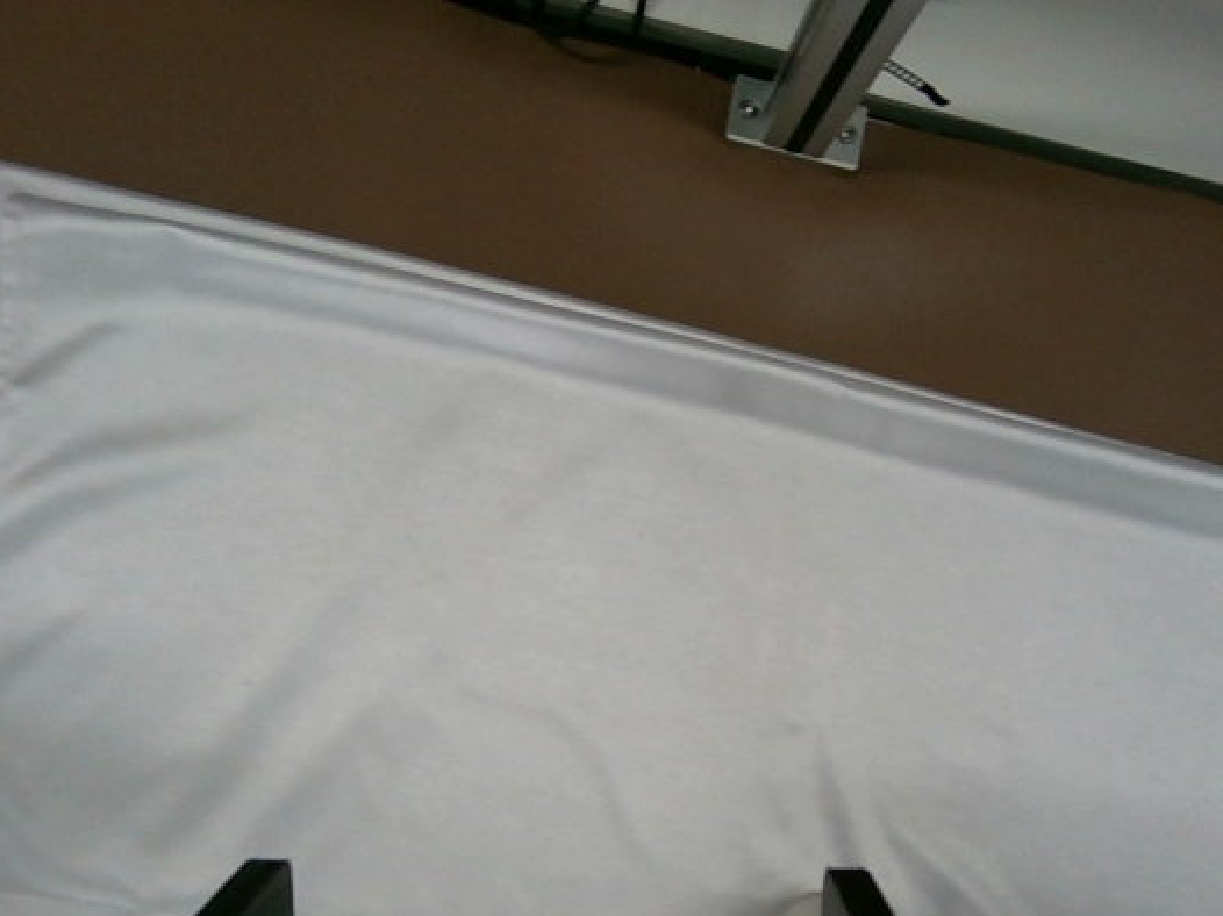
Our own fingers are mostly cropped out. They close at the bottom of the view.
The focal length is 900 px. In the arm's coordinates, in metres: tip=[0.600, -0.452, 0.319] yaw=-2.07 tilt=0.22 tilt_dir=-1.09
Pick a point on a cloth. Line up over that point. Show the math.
Cloth: pixel (559, 621)
Going straight down, the gripper lands at: (524, 743)
Gap right in the picture ~ 0.019 m
Gap up in the picture ~ 0.065 m
Picture right, in the arm's axes = (cos(yaw), sin(yaw)) = (cos(-2.07), sin(-2.07)) = (-0.479, -0.878)
Picture up, in the arm's axes = (-sin(yaw), cos(yaw)) = (0.878, -0.479)
Move = gap right * picture right + gap up * picture up = 0.019 * (-0.479, -0.878) + 0.065 * (0.878, -0.479) = (0.048, -0.048) m
Target = tip + move = (0.600, -0.452) + (0.048, -0.048) = (0.648, -0.500) m
Distance to move = sqrt(0.048**2 + (-0.048)**2) = 0.068 m
Lined up already (within 0.02 m)? 0.068 >= 0.02, so no
